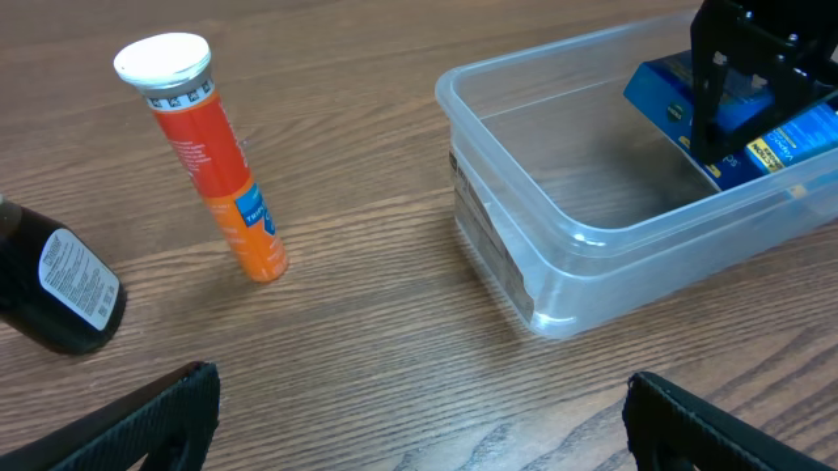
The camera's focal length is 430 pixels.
EE vertical move in image to aim at the white cap at pixel <159, 63> = up
fingertips nearer the container at pixel <623, 237> or the dark bottle = container
gripper lateral delta to the white cap at pixel <159, 63> (inches; count right as positive) = -3.8
fingertip advance needed to reach the white cap at pixel <159, 63> (inches) = 3.9
